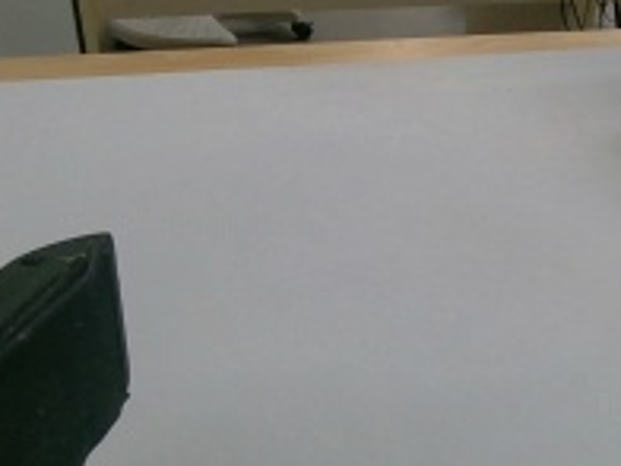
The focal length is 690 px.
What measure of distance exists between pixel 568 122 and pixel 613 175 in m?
0.061

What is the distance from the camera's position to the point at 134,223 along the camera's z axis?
0.291m

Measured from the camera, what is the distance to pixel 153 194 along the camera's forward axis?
310mm

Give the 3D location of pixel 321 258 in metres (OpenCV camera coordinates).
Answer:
(0.005, 0.010, 0.274)

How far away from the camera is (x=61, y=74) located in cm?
46.0

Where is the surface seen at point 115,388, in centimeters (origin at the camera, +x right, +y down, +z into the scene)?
(-2.4, 2.0, 9.0)

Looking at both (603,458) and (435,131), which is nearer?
(603,458)

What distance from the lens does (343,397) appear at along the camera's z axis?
0.215m

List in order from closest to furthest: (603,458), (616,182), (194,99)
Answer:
(603,458) → (616,182) → (194,99)

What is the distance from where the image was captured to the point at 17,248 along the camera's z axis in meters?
0.277

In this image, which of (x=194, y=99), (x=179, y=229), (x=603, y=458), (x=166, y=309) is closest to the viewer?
(x=603, y=458)

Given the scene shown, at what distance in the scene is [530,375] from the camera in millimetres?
222

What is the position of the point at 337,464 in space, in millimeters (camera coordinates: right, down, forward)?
(8, 65, 195)

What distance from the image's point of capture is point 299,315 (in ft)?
0.807

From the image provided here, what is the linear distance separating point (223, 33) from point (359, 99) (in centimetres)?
158.8

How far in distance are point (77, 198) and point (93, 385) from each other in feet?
0.776

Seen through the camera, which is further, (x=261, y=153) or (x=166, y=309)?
(x=261, y=153)

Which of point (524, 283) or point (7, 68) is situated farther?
point (7, 68)

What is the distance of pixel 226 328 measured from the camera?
24.1 centimetres

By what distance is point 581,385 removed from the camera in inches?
8.58

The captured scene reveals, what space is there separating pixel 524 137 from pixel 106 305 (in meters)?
0.317
